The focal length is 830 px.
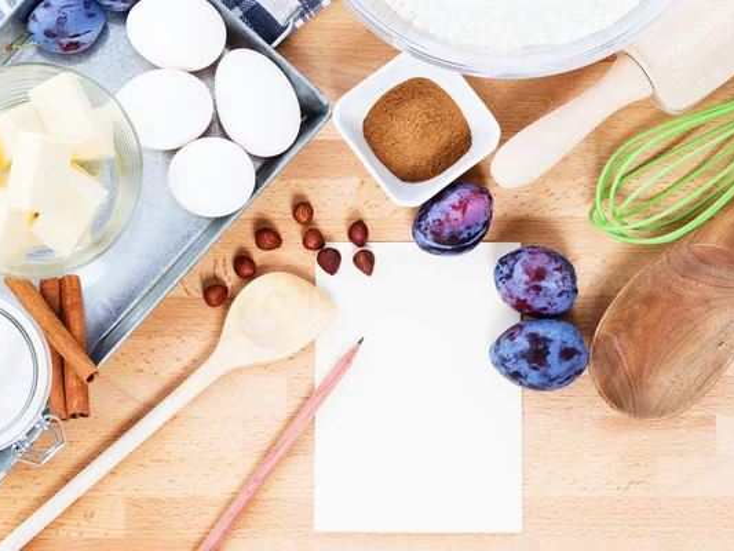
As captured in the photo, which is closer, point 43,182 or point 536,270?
point 43,182

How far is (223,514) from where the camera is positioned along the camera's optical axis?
0.68 m

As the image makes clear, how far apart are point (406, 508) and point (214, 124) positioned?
0.35 m

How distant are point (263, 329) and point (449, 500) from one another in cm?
21

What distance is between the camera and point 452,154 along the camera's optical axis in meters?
0.63

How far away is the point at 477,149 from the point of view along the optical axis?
628mm

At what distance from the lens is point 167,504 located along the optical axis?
0.68m

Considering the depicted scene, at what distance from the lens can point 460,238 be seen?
621 millimetres

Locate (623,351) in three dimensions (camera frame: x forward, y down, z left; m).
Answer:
(0.65, 0.06, -0.20)

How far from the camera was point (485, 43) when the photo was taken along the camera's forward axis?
54 centimetres

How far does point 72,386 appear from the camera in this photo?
2.08 ft

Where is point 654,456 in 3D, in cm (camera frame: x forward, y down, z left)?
(69, 15, -24)

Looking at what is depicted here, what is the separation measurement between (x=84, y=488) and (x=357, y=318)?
0.25 metres

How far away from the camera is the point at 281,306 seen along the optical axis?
0.66m

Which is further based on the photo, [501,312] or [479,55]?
[501,312]

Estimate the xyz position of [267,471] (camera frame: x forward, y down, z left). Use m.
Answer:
(0.66, 0.16, 0.08)

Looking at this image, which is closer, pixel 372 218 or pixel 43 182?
pixel 43 182

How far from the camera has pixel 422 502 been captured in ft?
2.26

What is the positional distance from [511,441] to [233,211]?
30cm

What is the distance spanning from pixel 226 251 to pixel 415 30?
240mm

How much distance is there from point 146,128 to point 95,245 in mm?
89
